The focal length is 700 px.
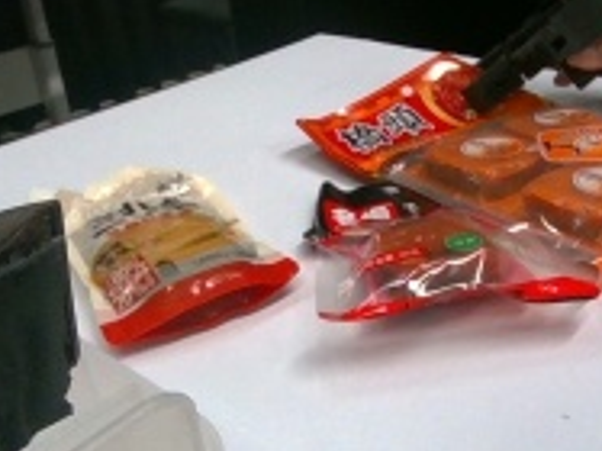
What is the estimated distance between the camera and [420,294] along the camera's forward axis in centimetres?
29.0

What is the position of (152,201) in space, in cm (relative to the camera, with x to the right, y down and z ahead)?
(-8.5, -1.4, 41.1)

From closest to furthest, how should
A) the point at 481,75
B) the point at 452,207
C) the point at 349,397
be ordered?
1. the point at 349,397
2. the point at 452,207
3. the point at 481,75

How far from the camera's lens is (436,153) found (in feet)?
1.344

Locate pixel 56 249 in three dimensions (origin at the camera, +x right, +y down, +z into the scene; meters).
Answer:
(-0.031, 0.003, 0.091)

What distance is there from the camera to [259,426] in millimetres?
260

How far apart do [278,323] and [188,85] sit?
378 millimetres

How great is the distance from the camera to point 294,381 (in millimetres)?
280

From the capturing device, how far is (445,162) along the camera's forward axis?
0.396 m

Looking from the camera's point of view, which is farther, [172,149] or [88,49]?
[88,49]

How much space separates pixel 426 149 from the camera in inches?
16.50

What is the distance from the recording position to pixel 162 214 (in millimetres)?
382

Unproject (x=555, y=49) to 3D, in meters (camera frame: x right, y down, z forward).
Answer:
(0.164, -0.113, 0.438)

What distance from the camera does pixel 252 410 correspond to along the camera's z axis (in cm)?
26.8

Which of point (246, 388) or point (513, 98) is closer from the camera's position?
point (246, 388)

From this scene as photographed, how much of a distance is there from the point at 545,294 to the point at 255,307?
13.0 centimetres

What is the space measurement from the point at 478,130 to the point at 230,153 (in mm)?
172

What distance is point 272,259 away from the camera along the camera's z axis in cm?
34.2

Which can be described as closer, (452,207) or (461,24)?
(452,207)

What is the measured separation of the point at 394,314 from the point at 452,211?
0.091 m

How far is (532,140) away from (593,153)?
4.1 centimetres

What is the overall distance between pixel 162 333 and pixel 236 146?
215mm

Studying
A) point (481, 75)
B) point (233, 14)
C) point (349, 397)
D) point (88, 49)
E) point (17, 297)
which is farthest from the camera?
point (88, 49)
